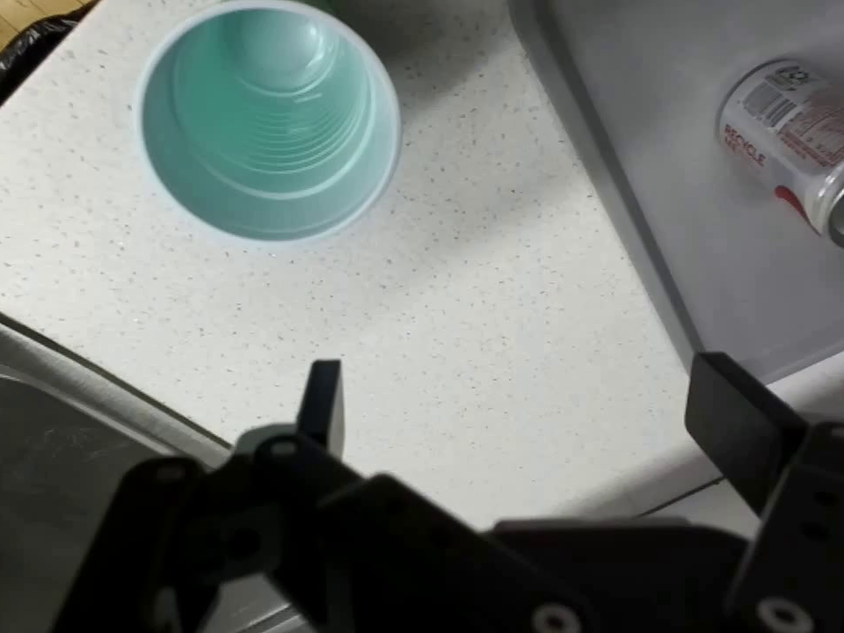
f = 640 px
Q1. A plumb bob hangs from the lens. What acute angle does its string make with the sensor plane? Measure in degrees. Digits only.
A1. 49

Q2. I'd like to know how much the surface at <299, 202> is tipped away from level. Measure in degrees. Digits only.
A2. 80

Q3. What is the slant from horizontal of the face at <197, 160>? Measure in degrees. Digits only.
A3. 82

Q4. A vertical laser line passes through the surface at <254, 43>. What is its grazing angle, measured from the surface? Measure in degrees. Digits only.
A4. 85

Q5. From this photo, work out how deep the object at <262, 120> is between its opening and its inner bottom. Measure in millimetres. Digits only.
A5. 117

